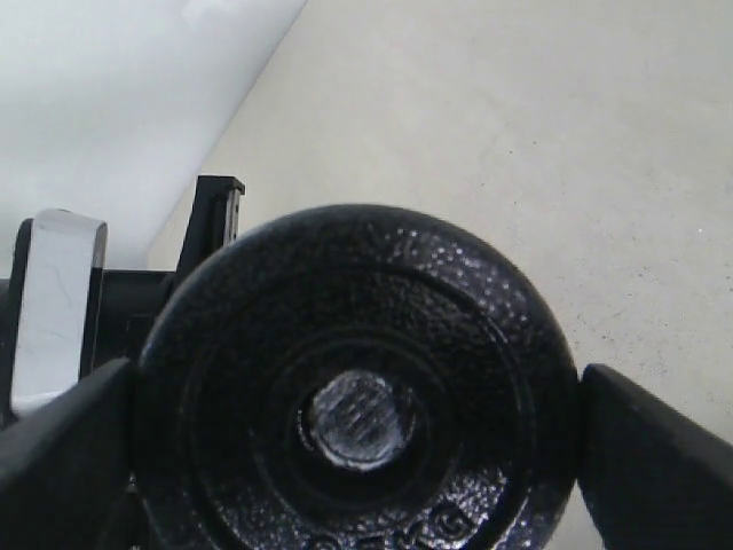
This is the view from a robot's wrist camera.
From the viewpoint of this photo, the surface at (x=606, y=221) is 32.7 cm away.
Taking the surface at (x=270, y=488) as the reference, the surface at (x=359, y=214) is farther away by 2.8 cm.
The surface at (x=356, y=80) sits 62.3 cm from the camera.
